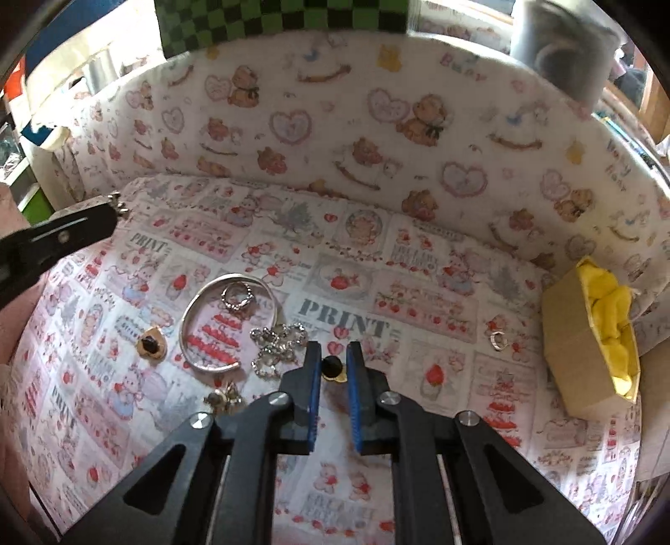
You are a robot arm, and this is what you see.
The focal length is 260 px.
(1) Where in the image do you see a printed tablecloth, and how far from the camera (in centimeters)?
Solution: column 419, row 294, 15.9 centimetres
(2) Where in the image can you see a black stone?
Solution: column 333, row 367
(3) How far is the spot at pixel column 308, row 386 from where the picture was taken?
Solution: 8.6 centimetres.
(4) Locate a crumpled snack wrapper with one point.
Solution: There isn't a crumpled snack wrapper in this view.
